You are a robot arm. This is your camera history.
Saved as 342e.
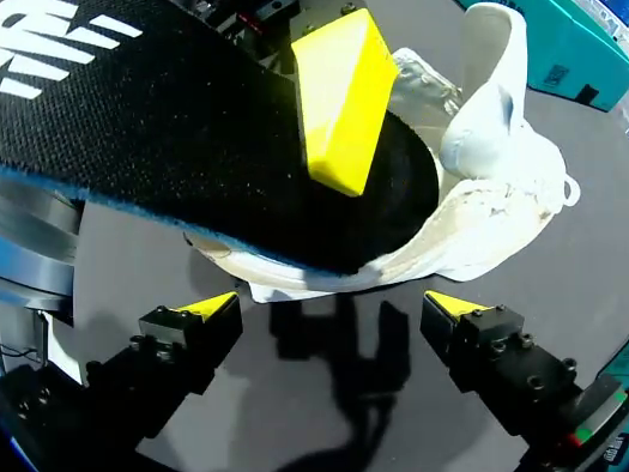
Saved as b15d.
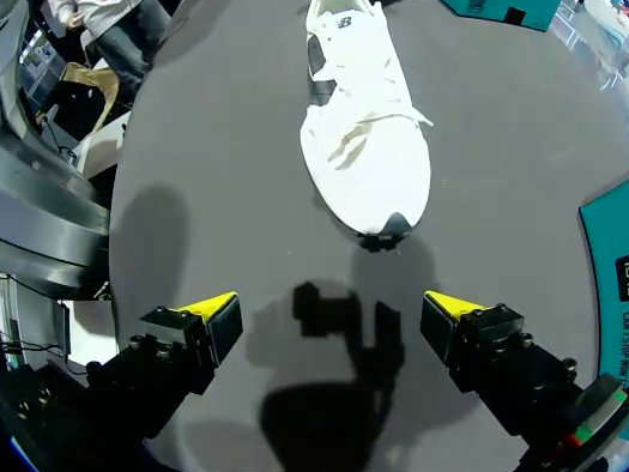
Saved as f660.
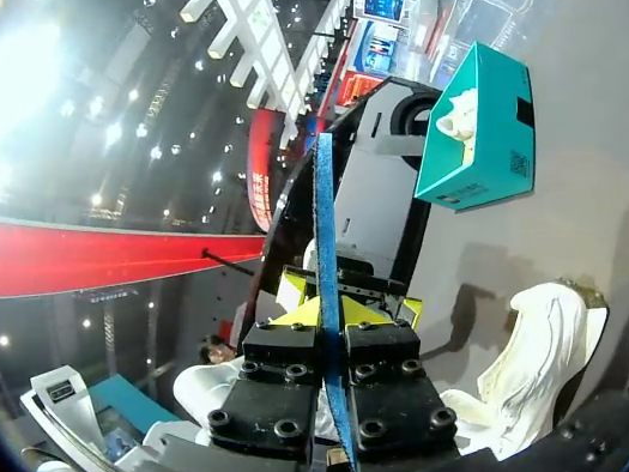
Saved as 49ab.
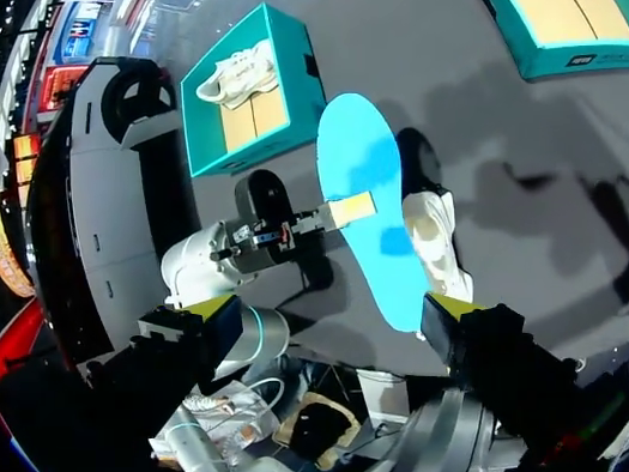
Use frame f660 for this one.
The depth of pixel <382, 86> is two hundred sixty-three centimetres.
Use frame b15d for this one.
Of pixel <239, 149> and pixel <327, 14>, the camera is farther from pixel <239, 149>.
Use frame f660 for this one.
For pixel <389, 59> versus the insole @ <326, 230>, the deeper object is pixel <389, 59>.
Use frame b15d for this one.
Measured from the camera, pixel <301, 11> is thirty-two centimetres away.
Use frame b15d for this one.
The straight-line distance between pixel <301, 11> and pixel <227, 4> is twenty-two centimetres.
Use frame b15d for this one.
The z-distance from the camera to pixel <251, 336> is twenty-two centimetres.
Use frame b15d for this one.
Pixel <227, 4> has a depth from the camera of thirty-seven centimetres.
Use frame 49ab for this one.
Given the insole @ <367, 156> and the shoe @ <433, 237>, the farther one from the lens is the shoe.
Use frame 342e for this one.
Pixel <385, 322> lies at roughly seventeen centimetres from the camera.
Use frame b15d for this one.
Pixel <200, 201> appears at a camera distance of twenty-six centimetres.
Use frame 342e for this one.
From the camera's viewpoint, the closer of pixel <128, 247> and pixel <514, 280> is pixel <514, 280>.
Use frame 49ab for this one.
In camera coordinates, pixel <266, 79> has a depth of fifty centimetres.
